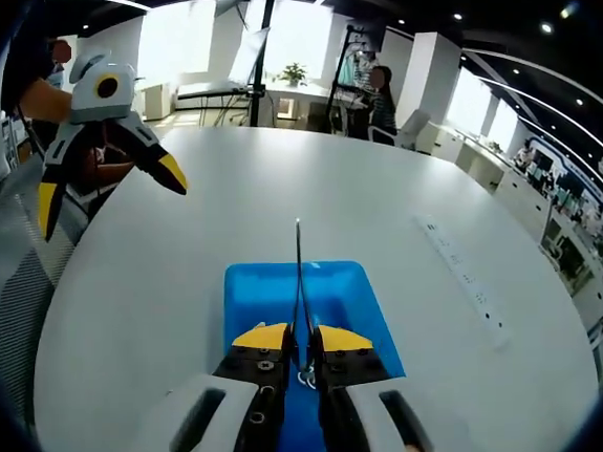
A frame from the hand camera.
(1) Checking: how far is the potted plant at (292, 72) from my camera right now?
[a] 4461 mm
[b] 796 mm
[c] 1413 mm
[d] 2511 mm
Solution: [d] 2511 mm
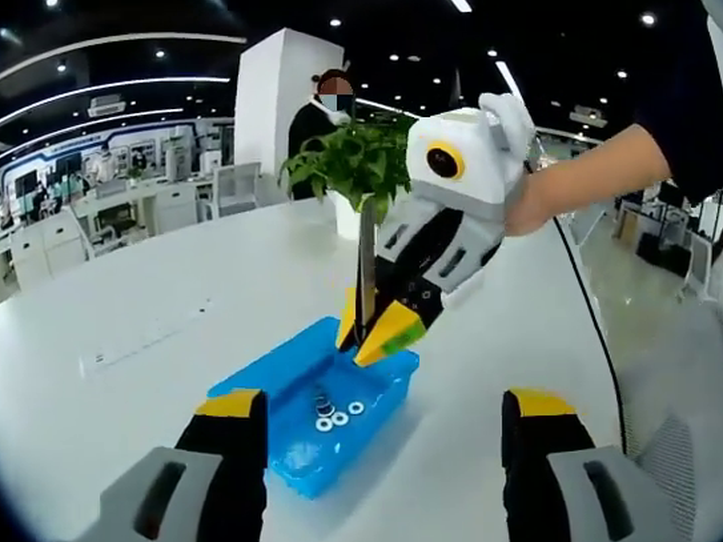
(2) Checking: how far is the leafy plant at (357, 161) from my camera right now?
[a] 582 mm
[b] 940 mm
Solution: [a] 582 mm
